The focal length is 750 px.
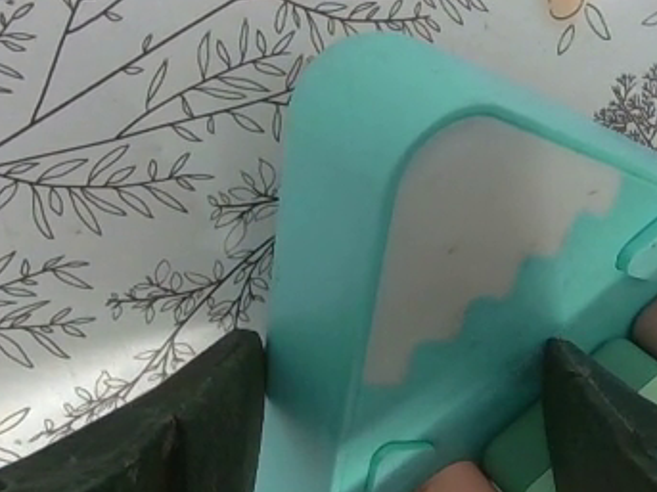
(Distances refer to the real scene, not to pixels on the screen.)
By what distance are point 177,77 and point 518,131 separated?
0.064m

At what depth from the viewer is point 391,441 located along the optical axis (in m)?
0.135

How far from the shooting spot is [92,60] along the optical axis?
132 mm

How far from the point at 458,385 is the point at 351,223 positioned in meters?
0.042

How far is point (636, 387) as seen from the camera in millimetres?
144

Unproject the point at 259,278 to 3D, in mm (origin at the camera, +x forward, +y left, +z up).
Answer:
(160, 14, -7)

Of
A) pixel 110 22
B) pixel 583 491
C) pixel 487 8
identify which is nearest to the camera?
pixel 583 491

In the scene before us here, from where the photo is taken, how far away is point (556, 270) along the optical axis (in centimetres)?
13.0

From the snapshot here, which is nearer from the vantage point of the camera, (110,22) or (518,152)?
(518,152)

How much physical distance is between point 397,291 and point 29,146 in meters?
0.069

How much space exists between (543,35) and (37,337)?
0.122 metres

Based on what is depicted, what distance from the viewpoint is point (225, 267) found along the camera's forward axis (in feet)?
0.513

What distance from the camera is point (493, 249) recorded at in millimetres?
119

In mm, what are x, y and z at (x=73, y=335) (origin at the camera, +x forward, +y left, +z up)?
(150, 49, -18)

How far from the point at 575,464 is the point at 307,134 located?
0.066m

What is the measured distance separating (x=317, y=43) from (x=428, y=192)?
52 mm

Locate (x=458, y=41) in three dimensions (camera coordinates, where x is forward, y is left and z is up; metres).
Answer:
(0.156, -0.027, 0.043)

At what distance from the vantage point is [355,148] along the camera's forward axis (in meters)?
0.109

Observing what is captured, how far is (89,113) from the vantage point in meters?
0.135

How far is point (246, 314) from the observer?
0.533 feet

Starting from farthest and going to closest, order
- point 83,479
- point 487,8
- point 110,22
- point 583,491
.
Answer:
point 487,8 → point 110,22 → point 583,491 → point 83,479

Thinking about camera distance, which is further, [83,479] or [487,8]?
[487,8]

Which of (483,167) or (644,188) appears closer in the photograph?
(483,167)
